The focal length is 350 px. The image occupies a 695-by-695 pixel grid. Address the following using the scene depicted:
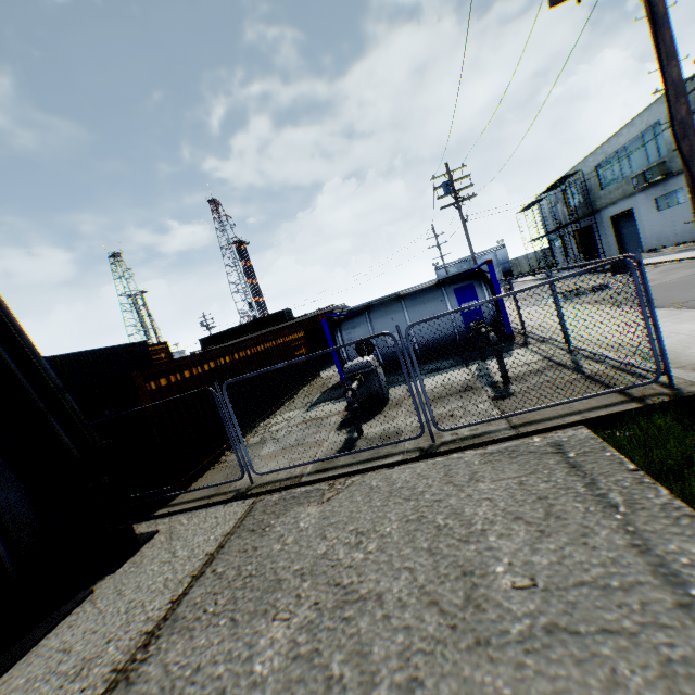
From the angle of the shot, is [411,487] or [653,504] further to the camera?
[411,487]

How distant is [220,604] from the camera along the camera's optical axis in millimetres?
3164

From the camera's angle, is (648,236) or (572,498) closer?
(572,498)

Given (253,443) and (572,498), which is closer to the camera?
(572,498)

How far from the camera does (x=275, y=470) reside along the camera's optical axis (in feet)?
22.8

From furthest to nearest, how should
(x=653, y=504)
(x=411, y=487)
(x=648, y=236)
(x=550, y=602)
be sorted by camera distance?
(x=648, y=236) > (x=411, y=487) > (x=653, y=504) > (x=550, y=602)

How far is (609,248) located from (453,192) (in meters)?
22.1

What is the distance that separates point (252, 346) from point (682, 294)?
1517 cm

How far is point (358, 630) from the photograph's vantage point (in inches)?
96.3

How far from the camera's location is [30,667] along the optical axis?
3.16 metres

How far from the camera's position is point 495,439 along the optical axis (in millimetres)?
5656

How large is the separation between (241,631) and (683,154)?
780 centimetres

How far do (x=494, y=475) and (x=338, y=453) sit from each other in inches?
157

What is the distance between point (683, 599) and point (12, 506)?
5.98 m

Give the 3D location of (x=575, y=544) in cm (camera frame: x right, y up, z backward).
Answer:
(168, -145, -256)

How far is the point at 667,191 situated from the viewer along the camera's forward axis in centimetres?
2486

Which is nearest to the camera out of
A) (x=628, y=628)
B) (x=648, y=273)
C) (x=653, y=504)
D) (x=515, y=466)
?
(x=628, y=628)

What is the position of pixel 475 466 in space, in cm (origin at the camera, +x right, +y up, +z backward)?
(149, -139, -406)

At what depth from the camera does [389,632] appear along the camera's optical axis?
7.73ft

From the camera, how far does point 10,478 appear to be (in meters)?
3.94

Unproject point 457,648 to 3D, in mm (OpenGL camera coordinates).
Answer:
(668, -1828, -2107)

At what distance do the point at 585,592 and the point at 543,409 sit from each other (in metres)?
4.40

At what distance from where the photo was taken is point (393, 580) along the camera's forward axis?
2.79 meters
